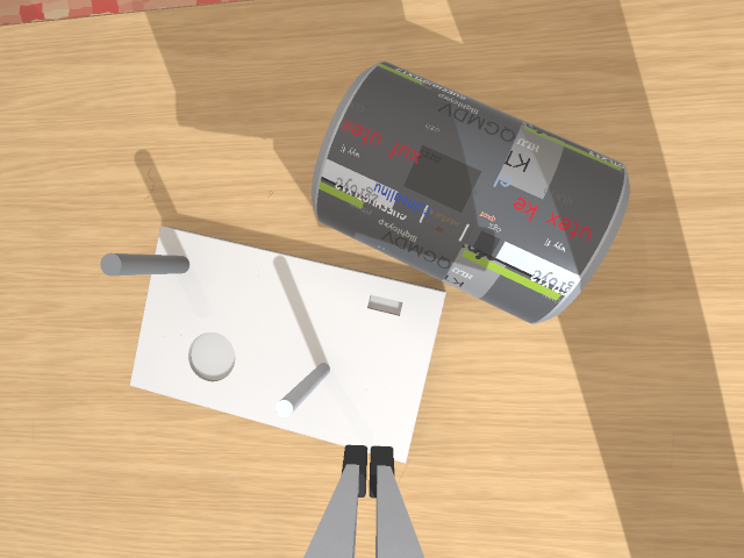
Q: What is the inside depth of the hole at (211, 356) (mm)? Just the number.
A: 3
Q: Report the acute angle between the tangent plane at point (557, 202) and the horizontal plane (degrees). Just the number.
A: 9
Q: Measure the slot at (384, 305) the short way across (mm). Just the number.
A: 7
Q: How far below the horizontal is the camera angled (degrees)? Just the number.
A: 82
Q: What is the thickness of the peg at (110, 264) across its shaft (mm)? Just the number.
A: 10
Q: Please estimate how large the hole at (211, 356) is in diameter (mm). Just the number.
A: 27
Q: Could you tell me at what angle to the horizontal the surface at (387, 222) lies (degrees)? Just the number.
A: 43
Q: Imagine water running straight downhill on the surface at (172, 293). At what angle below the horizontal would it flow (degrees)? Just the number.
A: 0
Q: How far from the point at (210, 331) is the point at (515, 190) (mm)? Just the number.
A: 170
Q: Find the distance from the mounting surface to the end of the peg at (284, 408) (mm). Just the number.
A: 63
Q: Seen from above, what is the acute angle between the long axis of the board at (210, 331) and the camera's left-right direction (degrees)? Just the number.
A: 13
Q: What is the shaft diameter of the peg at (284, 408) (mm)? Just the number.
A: 7
